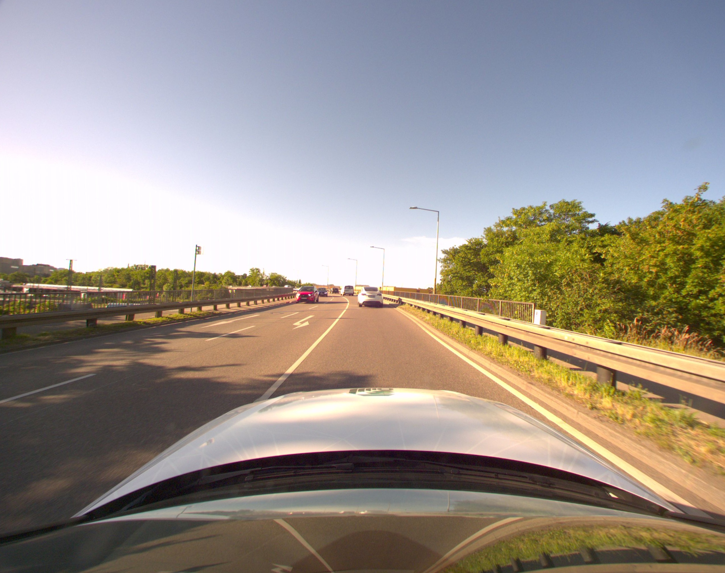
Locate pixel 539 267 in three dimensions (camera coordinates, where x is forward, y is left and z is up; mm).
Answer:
(10038, -6371, 624)

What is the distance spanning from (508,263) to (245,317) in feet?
41.2

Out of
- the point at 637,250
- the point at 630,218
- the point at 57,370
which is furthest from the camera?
the point at 630,218

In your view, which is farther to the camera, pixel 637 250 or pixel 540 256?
pixel 637 250

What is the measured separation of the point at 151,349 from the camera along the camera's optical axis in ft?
21.8

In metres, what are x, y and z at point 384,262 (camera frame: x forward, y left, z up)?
(49.37, -3.02, 4.04)

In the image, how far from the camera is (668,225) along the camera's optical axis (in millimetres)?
9218

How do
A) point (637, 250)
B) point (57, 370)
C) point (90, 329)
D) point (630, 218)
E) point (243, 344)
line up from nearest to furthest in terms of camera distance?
point (57, 370), point (243, 344), point (90, 329), point (637, 250), point (630, 218)

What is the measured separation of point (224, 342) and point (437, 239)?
20.5 metres

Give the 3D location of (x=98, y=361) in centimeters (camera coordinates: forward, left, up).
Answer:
(560, 555, -156)

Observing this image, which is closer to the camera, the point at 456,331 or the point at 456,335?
the point at 456,335

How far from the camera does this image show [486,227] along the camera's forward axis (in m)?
21.7

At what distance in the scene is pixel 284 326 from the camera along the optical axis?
35.2 ft

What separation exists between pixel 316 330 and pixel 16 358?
22.7 ft

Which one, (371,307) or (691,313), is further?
(371,307)

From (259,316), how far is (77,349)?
310 inches

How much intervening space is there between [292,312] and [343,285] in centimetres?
3281

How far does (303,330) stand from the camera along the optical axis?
9679 mm

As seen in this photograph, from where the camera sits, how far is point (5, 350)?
21.0 feet

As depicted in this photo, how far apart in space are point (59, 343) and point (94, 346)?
1417mm

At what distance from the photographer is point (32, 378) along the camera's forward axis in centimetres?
462

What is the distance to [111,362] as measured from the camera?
18.2ft

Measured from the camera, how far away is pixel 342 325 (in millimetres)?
10774
